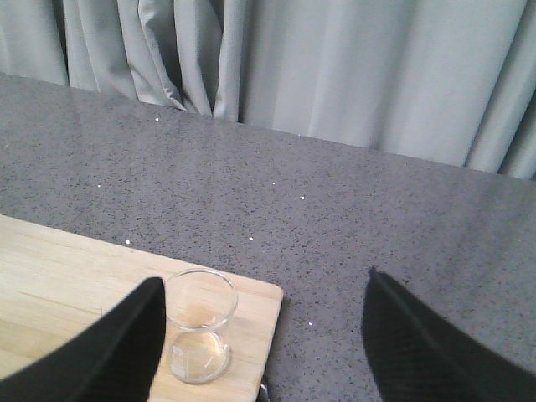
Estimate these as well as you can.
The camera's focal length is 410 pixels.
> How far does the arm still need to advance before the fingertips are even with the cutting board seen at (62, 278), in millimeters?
~190 mm
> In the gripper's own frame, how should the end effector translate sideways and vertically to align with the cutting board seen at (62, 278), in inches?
6.5 in to the left, 4.3 in down
